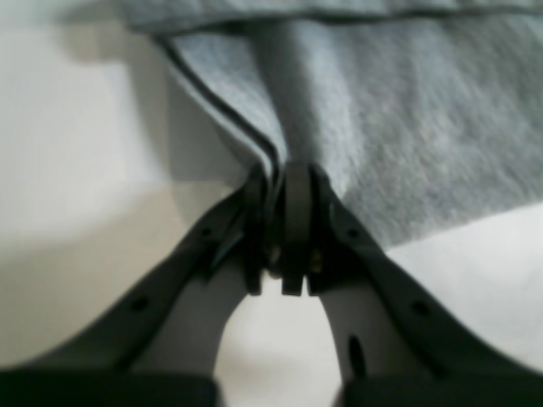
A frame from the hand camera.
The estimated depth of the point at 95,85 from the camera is 4.7 in.
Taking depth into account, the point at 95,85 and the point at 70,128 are 0.8 in apart.
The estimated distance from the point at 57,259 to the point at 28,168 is 1.4 in.
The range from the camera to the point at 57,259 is 4.7 in.
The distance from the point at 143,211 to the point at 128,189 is 0.4 in.
